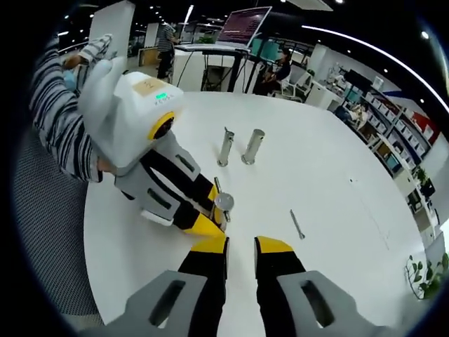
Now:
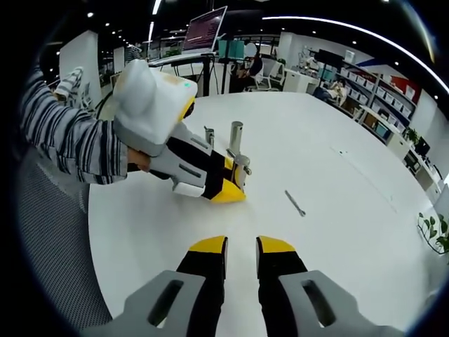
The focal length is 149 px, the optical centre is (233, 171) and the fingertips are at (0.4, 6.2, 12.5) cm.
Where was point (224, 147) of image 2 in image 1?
[240, 153]
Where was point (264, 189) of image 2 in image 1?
[270, 205]
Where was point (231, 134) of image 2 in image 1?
[250, 141]
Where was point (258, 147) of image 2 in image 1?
[273, 158]
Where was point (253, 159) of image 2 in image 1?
[266, 171]
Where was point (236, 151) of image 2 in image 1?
[251, 159]
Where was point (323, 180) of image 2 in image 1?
[328, 205]
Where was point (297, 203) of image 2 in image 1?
[299, 225]
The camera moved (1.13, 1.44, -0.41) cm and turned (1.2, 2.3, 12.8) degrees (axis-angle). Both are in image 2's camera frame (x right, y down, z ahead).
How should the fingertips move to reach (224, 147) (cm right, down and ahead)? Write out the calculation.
Same point in image 1: (240, 153)
Lens distortion: small
With the camera's turn undone = (240, 153) rotated by (-1.2, -2.3, -12.8) degrees = (230, 156)
Parallax in y = 156 - 147 = 9 px, too small to triangulate
Estimated depth ≈ 29.6 cm
Right of the camera = (x - centre x) * depth / focal length = (224 - 233) * 29.6 / 149 = -1.8 cm
Down from the camera = (y - centre y) * depth / focal length = (147 - 171) * 29.6 / 149 = -4.8 cm
From the fingertips = (right, down, depth) - fingertips = (-1.8, -4.8, 29.6) - (0.4, 6.2, 12.5) = (-2.2, -11.0, 17.1) cm
Between the fingers? no
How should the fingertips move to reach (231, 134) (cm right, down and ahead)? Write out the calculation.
Same point in image 1: (250, 141)
Lens distortion: small
With the camera's turn undone = (250, 141) rotated by (-1.2, -2.3, -12.8) degrees = (237, 142)
Parallax in y = 142 - 134 = 8 px, too small to triangulate
Estimated depth ≈ 25.2 cm
Right of the camera ≈ -0.4 cm
Down from the camera ≈ -6.4 cm
From the fingertips = (right, down, depth) - fingertips = (-0.4, -6.4, 25.2) - (0.4, 6.2, 12.5) = (-0.8, -12.6, 12.7) cm
Between the fingers? no
